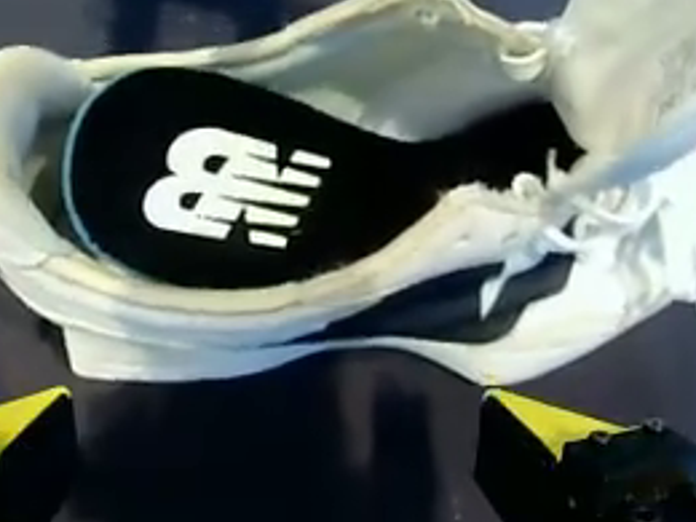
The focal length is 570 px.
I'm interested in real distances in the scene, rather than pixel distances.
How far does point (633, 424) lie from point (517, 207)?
0.164 m

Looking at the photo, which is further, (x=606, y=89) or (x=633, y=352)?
(x=633, y=352)

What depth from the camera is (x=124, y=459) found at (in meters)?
0.188

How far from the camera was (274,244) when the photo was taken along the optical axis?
148 millimetres

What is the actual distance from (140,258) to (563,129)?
12.8cm

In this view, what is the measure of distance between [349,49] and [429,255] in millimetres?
61

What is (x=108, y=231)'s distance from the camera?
122 millimetres

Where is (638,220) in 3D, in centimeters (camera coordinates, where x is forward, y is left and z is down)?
(14.6, -8.3, -0.9)

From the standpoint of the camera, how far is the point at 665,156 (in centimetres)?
9.2

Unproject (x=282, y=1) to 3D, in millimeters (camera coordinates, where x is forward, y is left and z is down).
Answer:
(258, 31, -128)

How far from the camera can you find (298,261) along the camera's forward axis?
0.495 feet

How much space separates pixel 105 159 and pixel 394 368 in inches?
5.36

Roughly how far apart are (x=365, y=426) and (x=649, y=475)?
0.470 ft

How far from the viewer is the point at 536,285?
16.9 cm

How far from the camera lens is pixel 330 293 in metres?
0.122

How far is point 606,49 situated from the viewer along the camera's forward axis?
13.2 cm

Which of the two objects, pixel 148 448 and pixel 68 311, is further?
pixel 148 448

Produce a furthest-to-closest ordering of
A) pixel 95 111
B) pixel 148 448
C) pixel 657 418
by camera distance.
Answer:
pixel 657 418, pixel 148 448, pixel 95 111

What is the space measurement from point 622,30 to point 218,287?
0.122 metres

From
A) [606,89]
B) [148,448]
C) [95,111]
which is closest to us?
[95,111]

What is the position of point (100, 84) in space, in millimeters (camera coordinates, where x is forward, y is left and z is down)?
(124, 60, -42)

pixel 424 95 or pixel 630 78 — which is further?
pixel 424 95

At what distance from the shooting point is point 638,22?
0.119 meters
